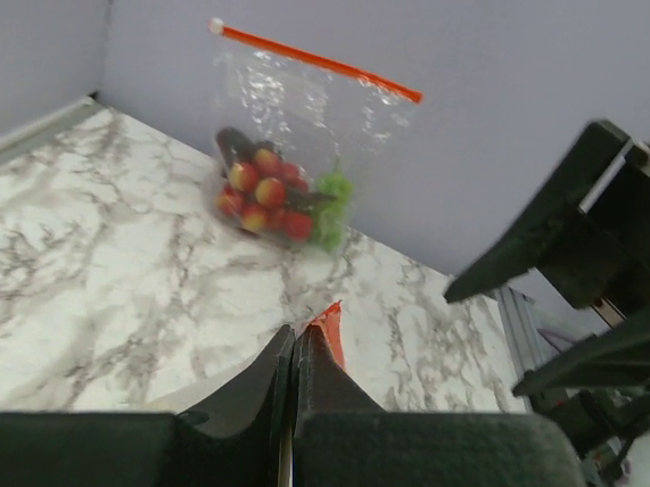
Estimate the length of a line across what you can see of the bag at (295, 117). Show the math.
Physical span ≈ 22.5 cm
Edges: (255, 232), (317, 56)
Apparent span = √((317 − 255)² + (232 − 56)²) = 187 px
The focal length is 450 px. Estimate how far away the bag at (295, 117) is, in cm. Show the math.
Depth = focal length × physical span / apparent span = 450 × 22.5 / 187 = 54.1 cm
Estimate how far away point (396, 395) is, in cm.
50.7
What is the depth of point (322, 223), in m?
0.598
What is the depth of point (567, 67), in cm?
59.1
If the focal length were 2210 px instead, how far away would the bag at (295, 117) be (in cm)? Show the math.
Depth = focal length × physical span / apparent span = 2210 × 22.5 / 187 = 265.9 cm
